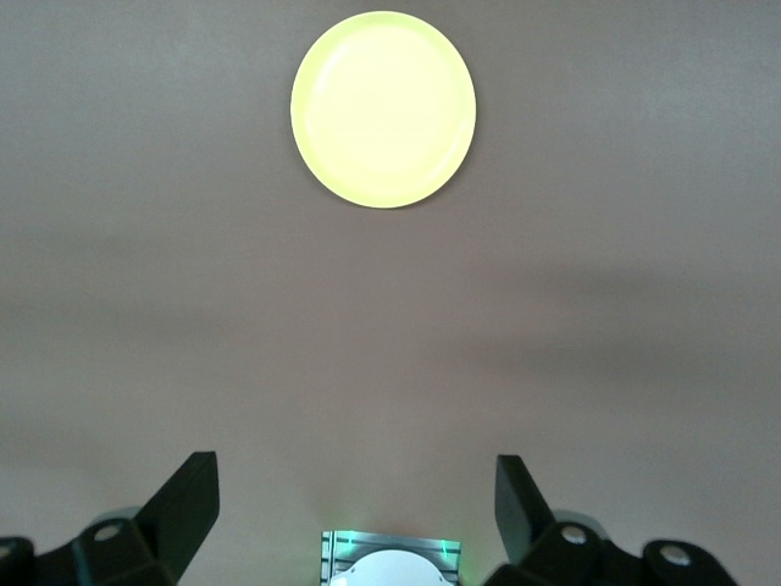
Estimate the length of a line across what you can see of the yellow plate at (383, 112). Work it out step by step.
Physical size ~ 18.6 cm
Edge pixels: (291, 109), (475, 109)
Size in the image = 475 - 291 = 184 px
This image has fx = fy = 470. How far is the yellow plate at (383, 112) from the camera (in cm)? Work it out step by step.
Distance from the camera = focal length * physical size / size in the image = 470 * 18.6 / 184 = 47.5 cm
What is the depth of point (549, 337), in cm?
55.0
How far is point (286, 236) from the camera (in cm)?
53.0
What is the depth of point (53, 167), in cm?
51.9
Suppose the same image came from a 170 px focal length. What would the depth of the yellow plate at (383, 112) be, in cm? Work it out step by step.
Distance from the camera = focal length * physical size / size in the image = 170 * 18.6 / 184 = 17.2 cm
